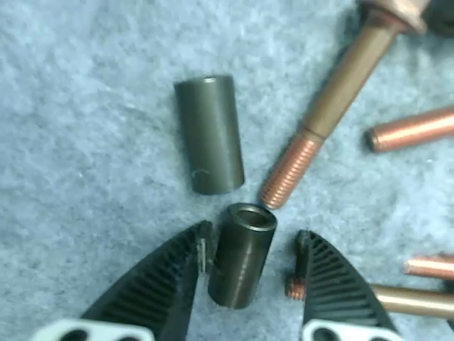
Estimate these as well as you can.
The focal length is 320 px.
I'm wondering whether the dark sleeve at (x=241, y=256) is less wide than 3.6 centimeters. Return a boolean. True
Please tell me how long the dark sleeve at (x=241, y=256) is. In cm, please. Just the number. 3.8
